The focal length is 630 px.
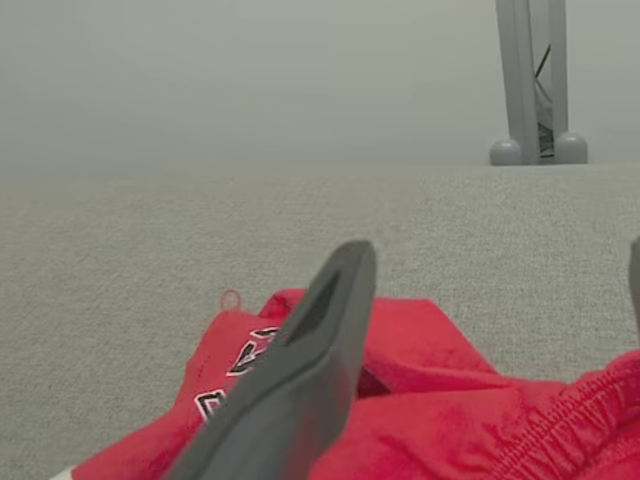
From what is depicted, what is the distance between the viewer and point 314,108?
747 mm

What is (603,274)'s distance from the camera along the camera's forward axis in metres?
0.30

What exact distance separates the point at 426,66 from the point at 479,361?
50.5 centimetres

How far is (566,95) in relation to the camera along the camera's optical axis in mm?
655

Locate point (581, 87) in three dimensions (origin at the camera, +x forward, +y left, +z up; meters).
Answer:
(0.643, -0.280, 0.163)

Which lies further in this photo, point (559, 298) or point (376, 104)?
point (376, 104)

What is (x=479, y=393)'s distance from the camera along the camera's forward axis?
0.652 ft

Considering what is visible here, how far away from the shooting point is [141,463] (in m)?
0.22

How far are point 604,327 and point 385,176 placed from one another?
0.21m

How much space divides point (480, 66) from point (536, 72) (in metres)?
0.07

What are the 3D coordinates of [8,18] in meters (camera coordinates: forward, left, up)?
(0.785, 0.342, 0.250)

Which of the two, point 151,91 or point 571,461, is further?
point 151,91

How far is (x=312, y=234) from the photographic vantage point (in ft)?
1.31

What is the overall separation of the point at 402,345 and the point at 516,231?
0.15m

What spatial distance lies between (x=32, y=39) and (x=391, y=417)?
29.14 inches

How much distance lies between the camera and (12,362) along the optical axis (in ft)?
1.19

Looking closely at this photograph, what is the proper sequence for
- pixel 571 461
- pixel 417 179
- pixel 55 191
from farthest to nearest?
pixel 55 191
pixel 417 179
pixel 571 461

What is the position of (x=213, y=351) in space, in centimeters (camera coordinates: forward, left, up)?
(26.4, 3.8, -4.0)

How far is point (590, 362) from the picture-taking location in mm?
259

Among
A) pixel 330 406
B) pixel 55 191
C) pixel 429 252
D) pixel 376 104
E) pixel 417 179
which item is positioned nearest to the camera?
pixel 330 406

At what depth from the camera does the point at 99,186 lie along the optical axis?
546 millimetres

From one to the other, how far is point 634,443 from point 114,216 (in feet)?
1.27

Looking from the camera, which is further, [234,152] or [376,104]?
[234,152]
